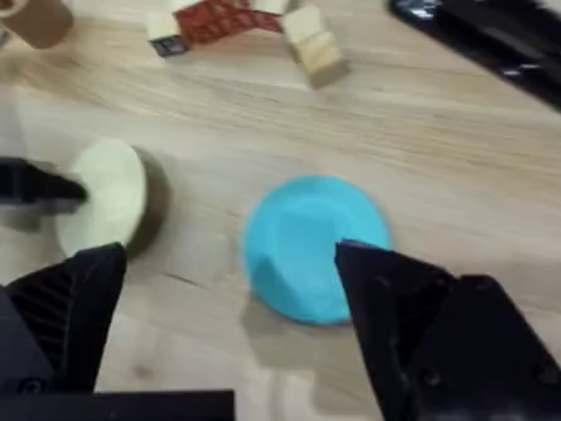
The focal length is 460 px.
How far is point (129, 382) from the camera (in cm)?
39.2
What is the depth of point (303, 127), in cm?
39.1
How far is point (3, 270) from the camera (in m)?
0.45
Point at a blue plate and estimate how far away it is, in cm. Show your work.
Pixel: (304, 246)
Edges: (274, 311), (348, 183)
Apparent span = sqrt((348 - 274)**2 + (311 - 183)**2) = 148 px
Physical span ~ 11.6 cm
Depth = focal length * physical span / apparent span = 460 * 11.6 / 148 = 36.1 cm
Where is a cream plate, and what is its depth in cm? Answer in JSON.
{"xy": [111, 196], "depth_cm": 41.4}
